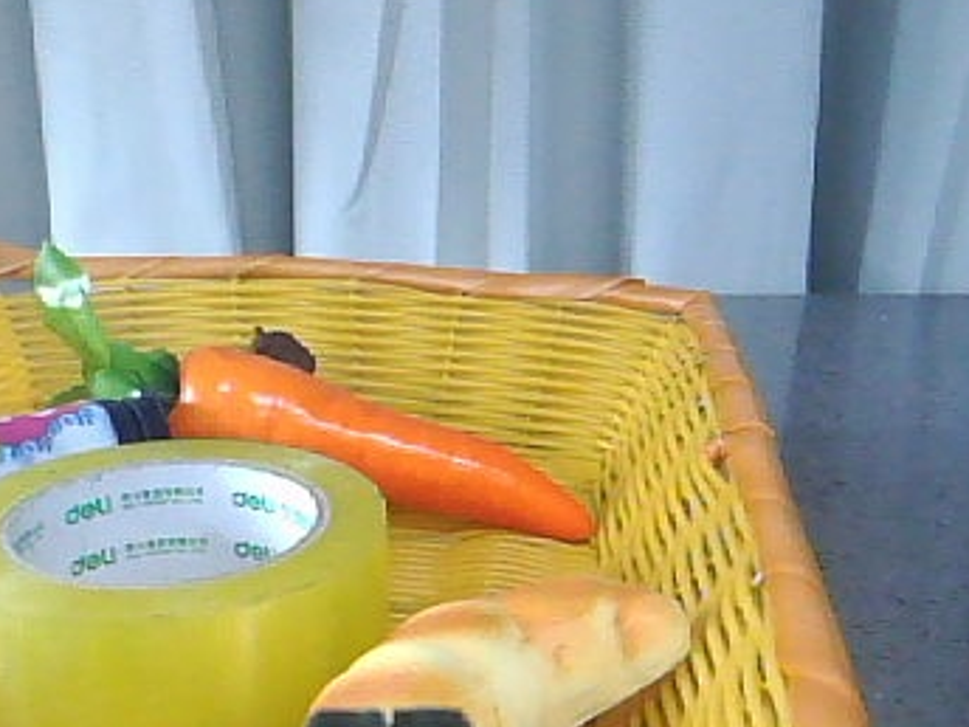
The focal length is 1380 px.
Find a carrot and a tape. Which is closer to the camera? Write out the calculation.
Carrot: pixel (435, 469), depth ≈ 43.6 cm
Tape: pixel (153, 604), depth ≈ 28.8 cm
Depths: 28.8 < 43.6
Answer: tape
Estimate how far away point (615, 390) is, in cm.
50.8
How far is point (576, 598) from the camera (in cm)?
29.8
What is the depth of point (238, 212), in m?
0.76
